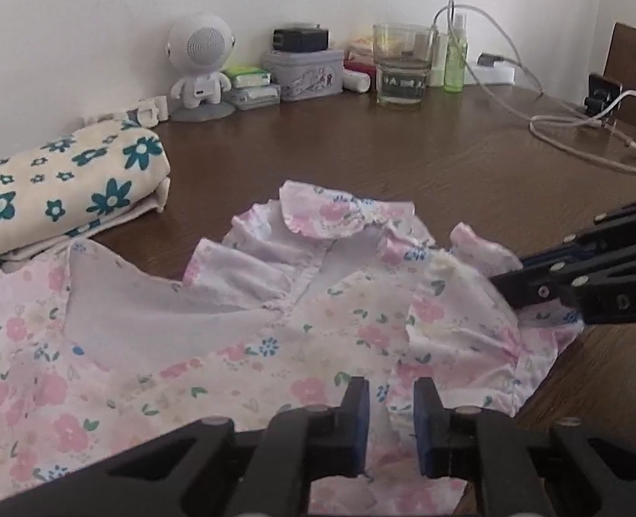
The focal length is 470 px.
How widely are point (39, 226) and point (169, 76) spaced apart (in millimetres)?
353

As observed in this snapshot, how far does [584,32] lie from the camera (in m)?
1.13

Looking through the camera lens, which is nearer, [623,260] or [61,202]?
[623,260]

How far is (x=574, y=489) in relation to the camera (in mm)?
66

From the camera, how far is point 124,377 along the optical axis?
20.4cm

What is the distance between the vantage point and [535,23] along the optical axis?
3.201 ft

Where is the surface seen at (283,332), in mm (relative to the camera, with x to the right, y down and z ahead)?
(-17, 35, 223)

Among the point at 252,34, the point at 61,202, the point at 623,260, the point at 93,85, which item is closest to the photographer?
the point at 623,260

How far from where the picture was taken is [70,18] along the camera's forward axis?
445 mm

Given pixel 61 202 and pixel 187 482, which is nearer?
pixel 187 482

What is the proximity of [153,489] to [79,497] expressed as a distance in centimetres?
1.3

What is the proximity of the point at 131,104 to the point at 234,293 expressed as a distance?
409 millimetres

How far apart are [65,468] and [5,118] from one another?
0.47 m

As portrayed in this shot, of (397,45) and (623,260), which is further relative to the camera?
(397,45)

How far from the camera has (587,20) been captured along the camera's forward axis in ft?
3.67

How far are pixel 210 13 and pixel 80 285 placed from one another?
45.3 centimetres

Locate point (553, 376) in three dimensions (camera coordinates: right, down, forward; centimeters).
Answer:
(11.2, 5.7, 19.9)

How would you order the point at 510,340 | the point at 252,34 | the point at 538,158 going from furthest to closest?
the point at 252,34
the point at 538,158
the point at 510,340

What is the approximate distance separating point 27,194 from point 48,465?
0.20m

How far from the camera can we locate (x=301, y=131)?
0.50 m

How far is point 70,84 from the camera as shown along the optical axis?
48.6 centimetres

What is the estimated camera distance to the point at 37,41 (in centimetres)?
43.3

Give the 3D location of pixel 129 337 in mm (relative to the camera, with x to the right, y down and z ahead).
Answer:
(-99, 39, 227)
